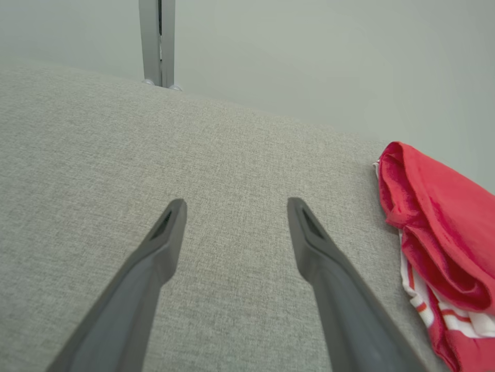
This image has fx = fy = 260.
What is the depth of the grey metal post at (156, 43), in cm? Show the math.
True span ≈ 7.9 cm
Opposite edges: (141, 44), (174, 43)
Span in pixels = √((174 − 141)² + (44 − 43)²) = 33 px
Distance = focal length × true span / span in pixels = 260 × 7.9 / 33 = 62.2 cm
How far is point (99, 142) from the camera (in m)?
0.217
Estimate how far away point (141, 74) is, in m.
0.632
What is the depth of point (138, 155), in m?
0.215
